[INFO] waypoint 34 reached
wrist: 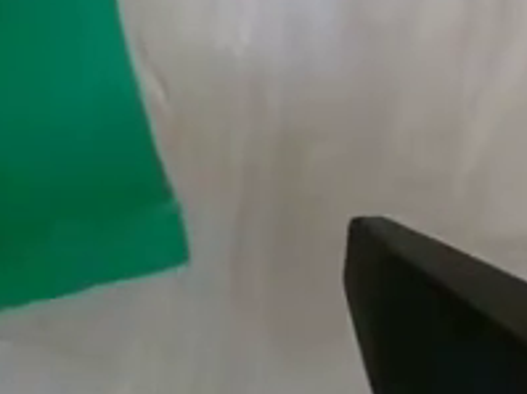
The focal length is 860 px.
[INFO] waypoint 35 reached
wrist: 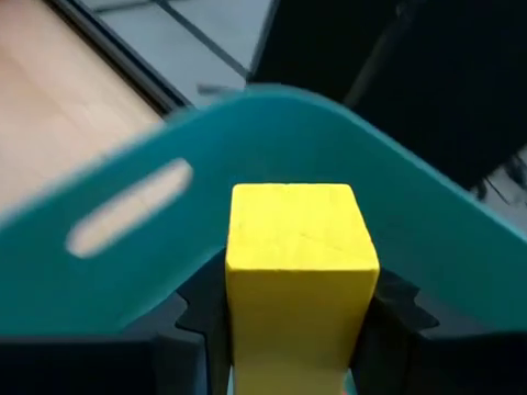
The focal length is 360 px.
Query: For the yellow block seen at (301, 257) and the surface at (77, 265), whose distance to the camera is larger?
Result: The surface at (77, 265) is further away.
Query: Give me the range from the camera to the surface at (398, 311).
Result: Roughly 6.8 centimeters.
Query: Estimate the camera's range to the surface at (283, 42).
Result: 139.9 centimeters, roughly.
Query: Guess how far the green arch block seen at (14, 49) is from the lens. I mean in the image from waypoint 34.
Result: The camera is 10.9 centimeters from the green arch block seen at (14, 49).
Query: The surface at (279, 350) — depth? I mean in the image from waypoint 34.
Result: 15.0 centimeters, roughly.
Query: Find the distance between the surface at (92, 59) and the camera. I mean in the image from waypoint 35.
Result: I'd say 32.5 centimeters.
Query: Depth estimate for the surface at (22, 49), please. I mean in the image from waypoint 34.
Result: Maybe 10.9 centimeters.
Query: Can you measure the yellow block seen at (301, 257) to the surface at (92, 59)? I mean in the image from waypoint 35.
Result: 33.4 centimeters
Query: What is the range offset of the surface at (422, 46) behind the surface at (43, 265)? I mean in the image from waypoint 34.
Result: Depth difference is 3.1 centimeters.
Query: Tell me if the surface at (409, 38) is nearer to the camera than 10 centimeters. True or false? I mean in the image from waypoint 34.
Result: False.
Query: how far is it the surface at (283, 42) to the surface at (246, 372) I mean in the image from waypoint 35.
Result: It's about 146.4 centimeters.
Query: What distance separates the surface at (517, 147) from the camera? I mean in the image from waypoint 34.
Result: Roughly 15.2 centimeters.
